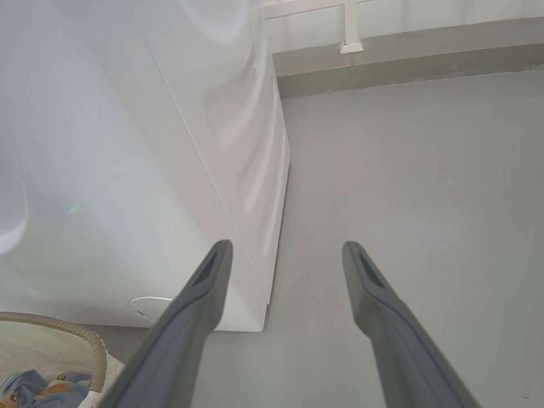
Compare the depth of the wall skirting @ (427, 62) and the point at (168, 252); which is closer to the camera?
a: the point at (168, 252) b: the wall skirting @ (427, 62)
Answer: a
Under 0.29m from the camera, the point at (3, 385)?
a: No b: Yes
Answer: a
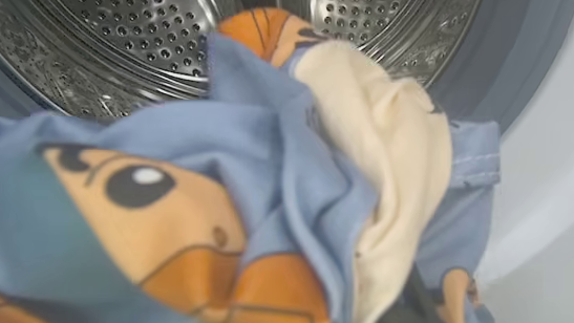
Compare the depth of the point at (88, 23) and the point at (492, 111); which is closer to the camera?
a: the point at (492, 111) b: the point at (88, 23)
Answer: a
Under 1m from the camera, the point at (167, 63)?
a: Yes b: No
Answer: a
